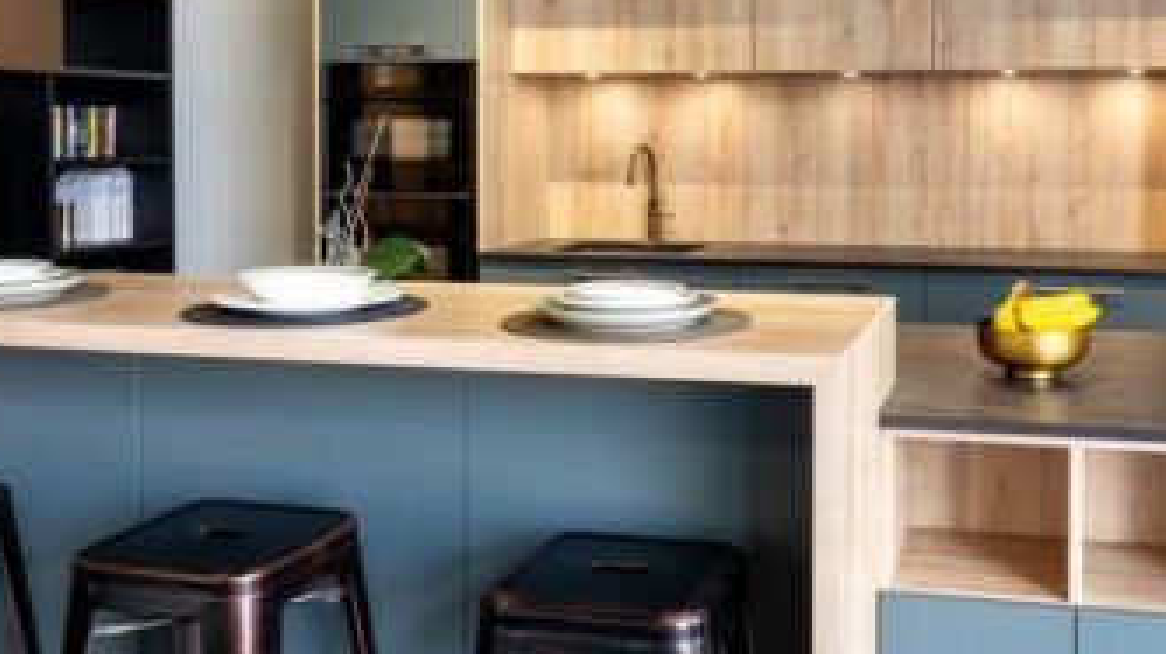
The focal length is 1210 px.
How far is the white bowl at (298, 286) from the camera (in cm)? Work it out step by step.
Edge pixels: (238, 286), (377, 286)
Real size ≈ 21.5 cm
Size in the image = 377 − 238 = 139 px
Depth = focal length × real size / size in the image = 1210 × 21.5 / 139 = 187.2 cm
